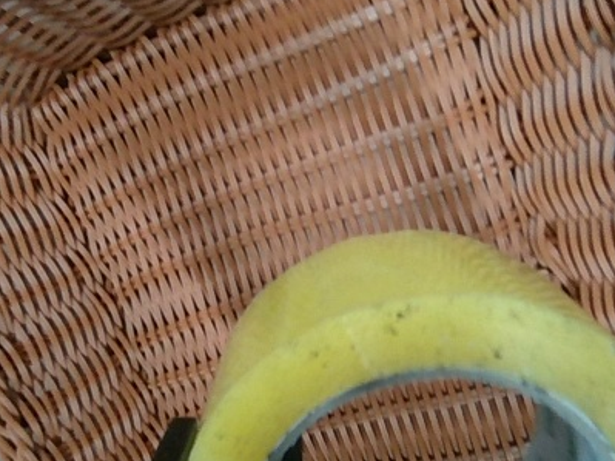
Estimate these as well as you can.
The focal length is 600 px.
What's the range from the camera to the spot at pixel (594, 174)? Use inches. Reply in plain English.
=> Relative to the camera, the spot at pixel (594, 174) sits at a depth of 7.6in.
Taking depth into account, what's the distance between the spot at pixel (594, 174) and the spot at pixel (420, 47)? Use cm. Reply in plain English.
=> The 3D distance between the spot at pixel (594, 174) and the spot at pixel (420, 47) comes to 7.6cm.
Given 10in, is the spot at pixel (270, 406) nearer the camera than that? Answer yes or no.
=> yes
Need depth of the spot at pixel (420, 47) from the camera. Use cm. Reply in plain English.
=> In camera coordinates, the spot at pixel (420, 47) has a depth of 22.2cm.
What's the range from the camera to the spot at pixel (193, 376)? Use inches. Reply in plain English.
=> The estimated depth of the spot at pixel (193, 376) from the camera is 10.0in.
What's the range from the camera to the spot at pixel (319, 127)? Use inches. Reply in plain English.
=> In this image, the depth of the spot at pixel (319, 127) is roughly 9.1in.
